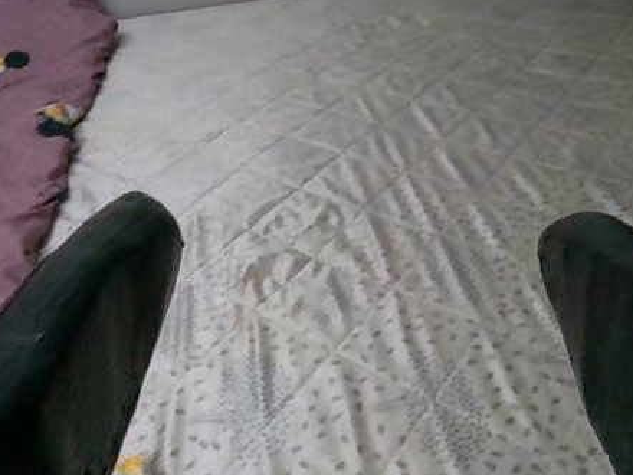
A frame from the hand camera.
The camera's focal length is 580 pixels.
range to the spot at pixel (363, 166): 765 millimeters
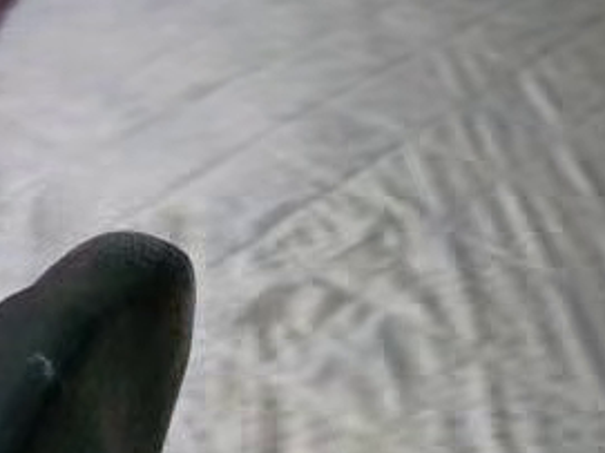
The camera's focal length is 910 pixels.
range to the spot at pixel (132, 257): 93 millimeters
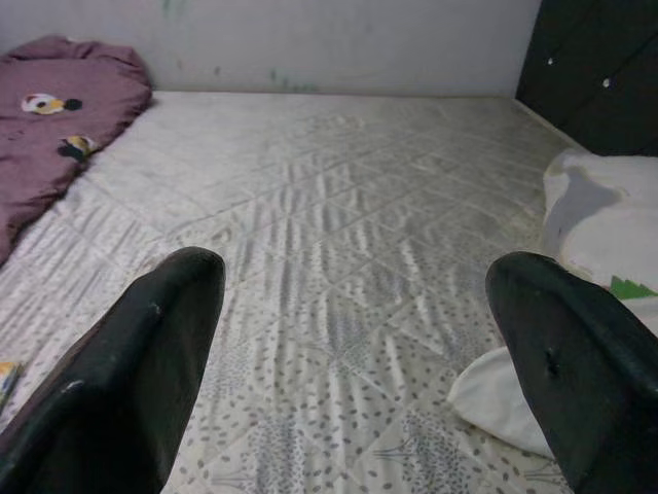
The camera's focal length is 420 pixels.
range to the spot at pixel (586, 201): 611 millimeters
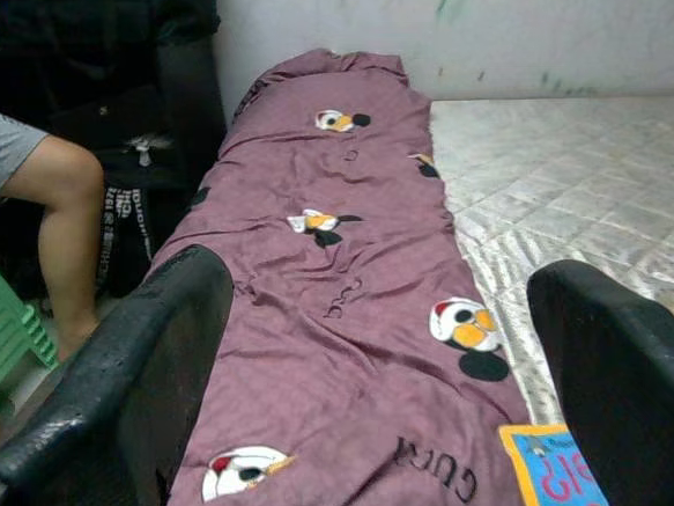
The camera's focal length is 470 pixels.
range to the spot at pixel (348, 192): 873 millimeters
